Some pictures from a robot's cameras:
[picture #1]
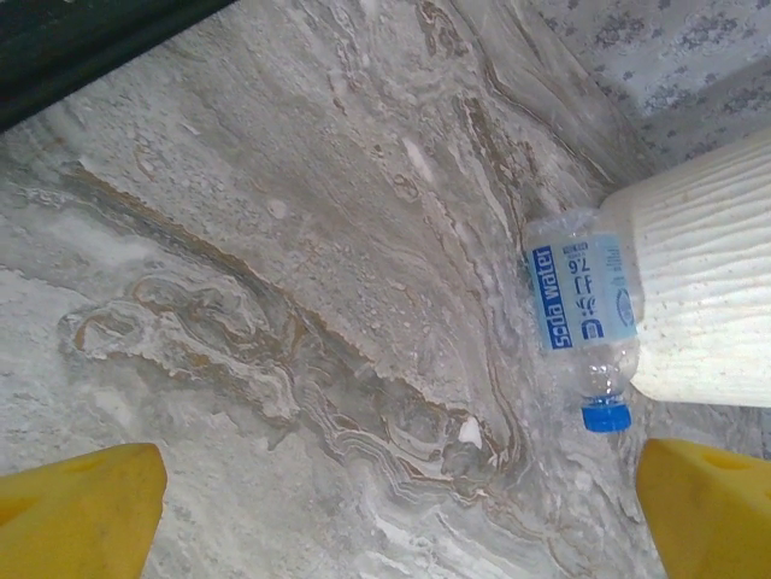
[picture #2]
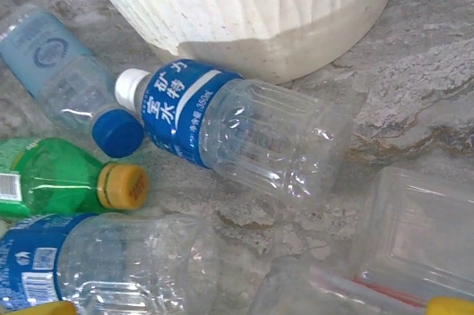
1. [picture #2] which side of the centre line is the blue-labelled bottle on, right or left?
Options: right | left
left
